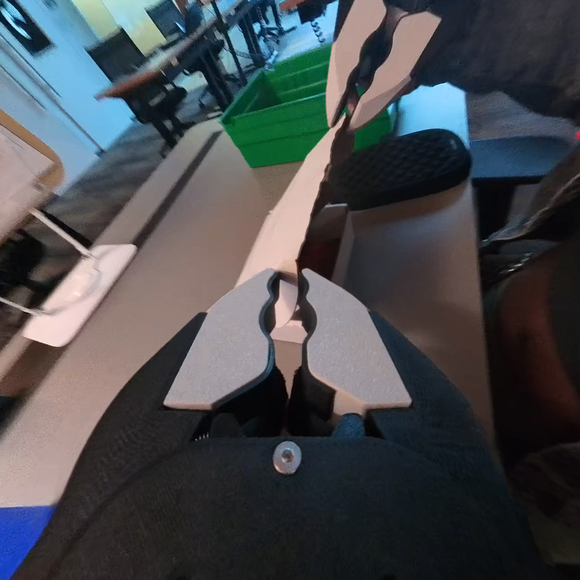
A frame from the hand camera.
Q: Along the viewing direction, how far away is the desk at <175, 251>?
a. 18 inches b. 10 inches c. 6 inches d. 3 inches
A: a. 18 inches
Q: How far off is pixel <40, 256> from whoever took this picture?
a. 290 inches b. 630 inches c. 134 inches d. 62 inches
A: d. 62 inches
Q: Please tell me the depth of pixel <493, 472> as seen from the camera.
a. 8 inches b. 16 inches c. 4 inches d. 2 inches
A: d. 2 inches
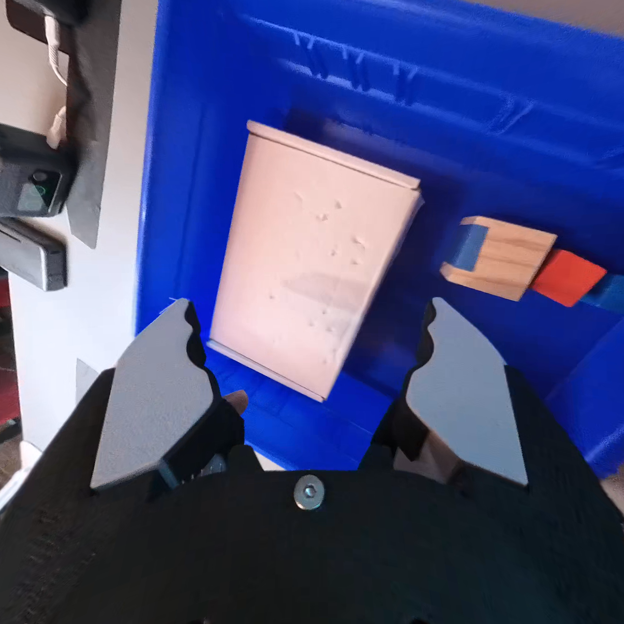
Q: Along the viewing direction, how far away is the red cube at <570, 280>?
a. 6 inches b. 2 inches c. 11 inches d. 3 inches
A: a. 6 inches
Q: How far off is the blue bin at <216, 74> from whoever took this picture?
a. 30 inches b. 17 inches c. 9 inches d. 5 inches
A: d. 5 inches
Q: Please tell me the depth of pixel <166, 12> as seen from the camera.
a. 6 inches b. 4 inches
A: b. 4 inches
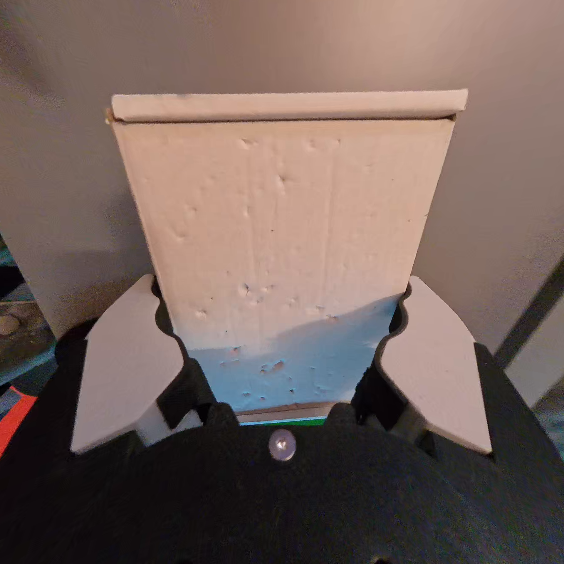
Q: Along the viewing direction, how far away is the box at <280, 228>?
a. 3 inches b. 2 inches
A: a. 3 inches
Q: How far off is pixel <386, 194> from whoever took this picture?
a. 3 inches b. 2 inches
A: a. 3 inches
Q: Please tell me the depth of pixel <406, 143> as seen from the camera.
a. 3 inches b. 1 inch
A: a. 3 inches
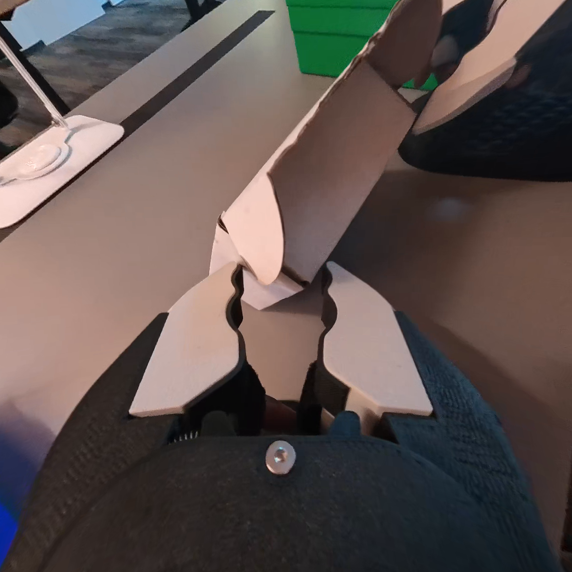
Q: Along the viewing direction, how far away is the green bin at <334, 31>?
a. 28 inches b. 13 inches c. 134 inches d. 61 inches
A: b. 13 inches
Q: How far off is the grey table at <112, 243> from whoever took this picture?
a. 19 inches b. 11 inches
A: b. 11 inches
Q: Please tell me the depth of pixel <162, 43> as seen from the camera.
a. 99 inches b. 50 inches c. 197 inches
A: a. 99 inches
